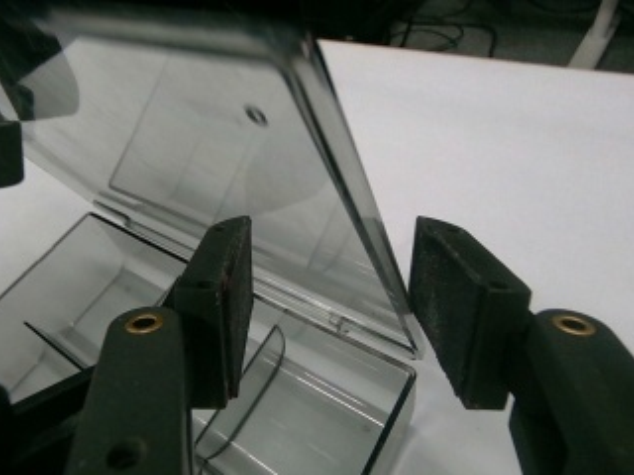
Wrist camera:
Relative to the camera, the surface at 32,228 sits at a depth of 29.2 centimetres.
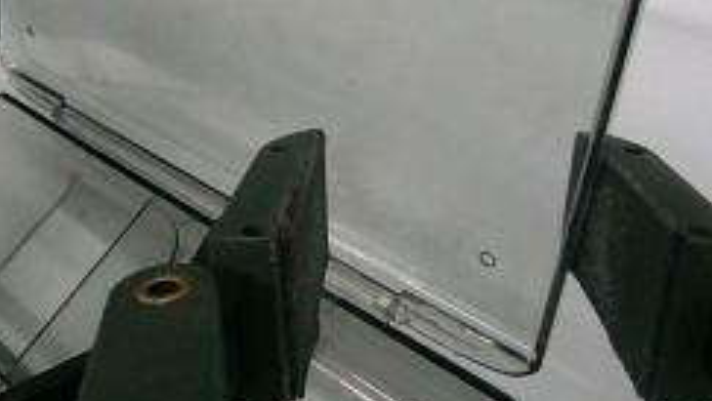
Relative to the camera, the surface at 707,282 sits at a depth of 6.7 centimetres.
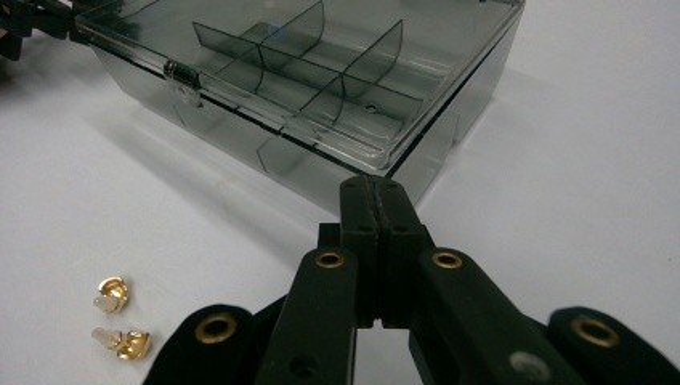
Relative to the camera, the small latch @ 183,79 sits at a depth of 14.0 centimetres.
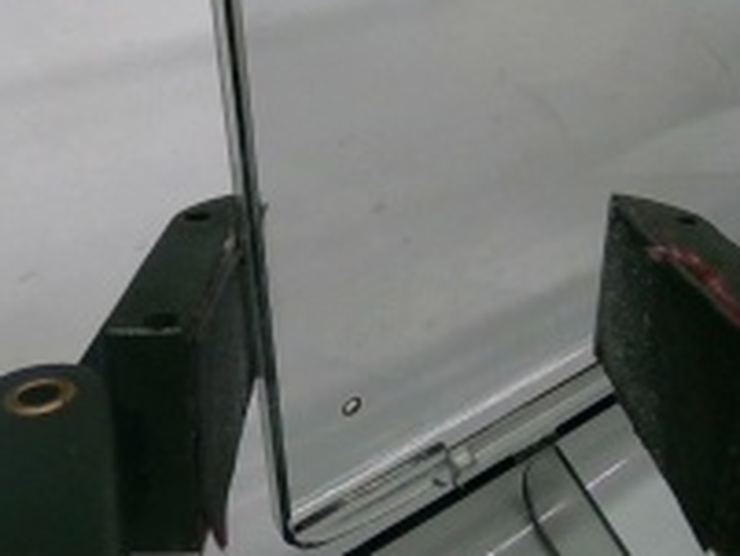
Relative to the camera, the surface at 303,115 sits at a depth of 8.5 centimetres.
